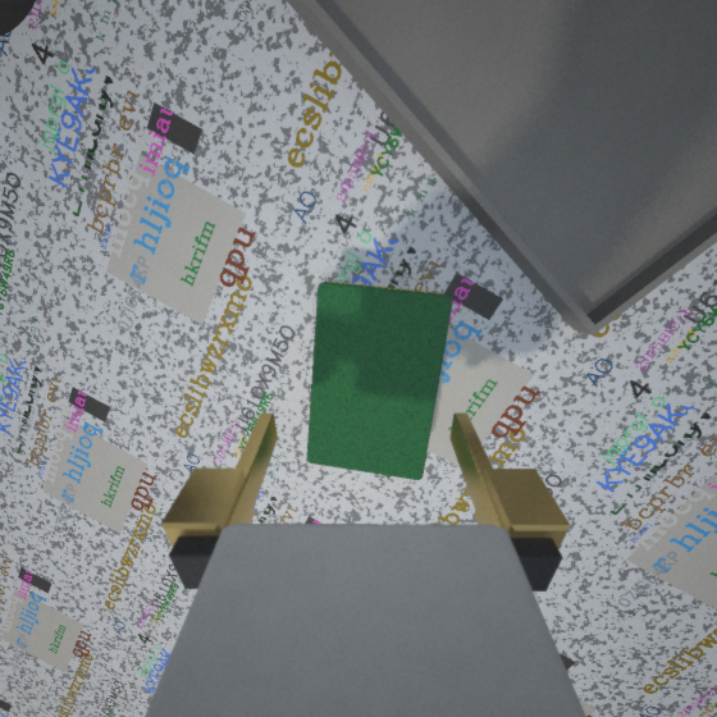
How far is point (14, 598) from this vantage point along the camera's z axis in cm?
26.4

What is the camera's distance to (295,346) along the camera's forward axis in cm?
18.3

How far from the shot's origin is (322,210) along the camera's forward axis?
164 millimetres

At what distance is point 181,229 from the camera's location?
175 millimetres

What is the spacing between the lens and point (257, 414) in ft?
0.643

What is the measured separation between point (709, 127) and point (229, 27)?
21.8 centimetres

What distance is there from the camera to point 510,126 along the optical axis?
0.143m

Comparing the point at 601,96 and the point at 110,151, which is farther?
the point at 110,151

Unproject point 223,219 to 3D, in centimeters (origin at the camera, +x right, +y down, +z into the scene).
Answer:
(-7.3, -7.5, 17.1)

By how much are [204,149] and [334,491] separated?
0.207 m

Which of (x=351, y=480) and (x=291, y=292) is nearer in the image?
(x=291, y=292)

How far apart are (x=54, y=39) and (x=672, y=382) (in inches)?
14.15

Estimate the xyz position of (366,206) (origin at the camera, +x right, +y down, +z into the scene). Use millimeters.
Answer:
(4, -77, 161)

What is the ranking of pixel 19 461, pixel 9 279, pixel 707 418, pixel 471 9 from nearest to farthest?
1. pixel 471 9
2. pixel 707 418
3. pixel 9 279
4. pixel 19 461

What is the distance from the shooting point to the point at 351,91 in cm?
15.0

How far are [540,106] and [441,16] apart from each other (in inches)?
2.28

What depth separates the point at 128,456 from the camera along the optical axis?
8.48 inches
